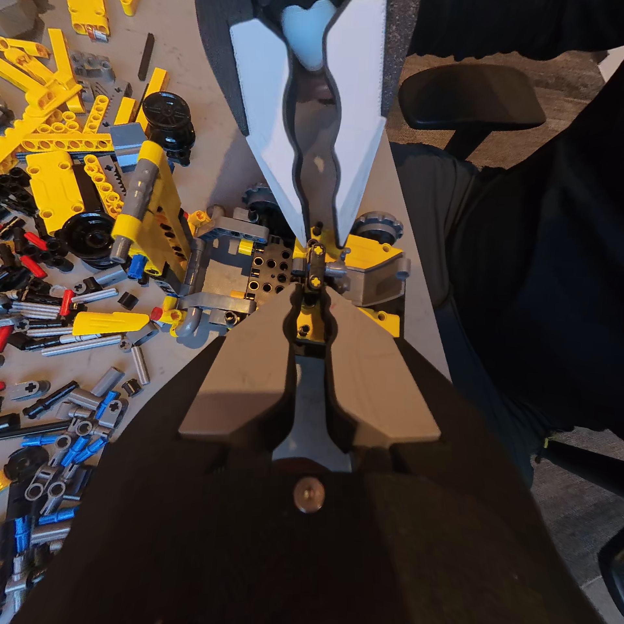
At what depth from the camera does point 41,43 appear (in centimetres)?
19.5

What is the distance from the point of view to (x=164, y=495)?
0.174 ft

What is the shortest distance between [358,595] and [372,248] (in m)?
0.158

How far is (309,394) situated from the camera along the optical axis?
0.590 ft

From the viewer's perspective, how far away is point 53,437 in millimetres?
140

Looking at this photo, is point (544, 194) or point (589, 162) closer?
point (589, 162)

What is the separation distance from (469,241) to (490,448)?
31.6 cm

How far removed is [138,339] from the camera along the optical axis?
15.8 cm

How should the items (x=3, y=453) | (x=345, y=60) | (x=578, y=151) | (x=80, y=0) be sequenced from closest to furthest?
(x=345, y=60)
(x=3, y=453)
(x=80, y=0)
(x=578, y=151)

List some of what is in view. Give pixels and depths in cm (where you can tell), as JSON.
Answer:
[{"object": "yellow-and-grey brick model", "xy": [304, 270]}, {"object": "table", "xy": [219, 169], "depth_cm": 20.5}]

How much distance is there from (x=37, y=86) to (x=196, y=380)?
0.795 feet

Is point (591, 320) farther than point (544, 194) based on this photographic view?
No

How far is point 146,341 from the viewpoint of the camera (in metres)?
0.165

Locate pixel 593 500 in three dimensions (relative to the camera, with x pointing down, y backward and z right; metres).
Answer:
(0.712, -0.991, 1.065)

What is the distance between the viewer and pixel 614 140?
209mm

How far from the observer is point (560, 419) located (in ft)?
0.987

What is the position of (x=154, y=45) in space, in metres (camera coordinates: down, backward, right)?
(-0.221, -0.217, -0.131)

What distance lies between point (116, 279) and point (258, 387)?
15.1cm
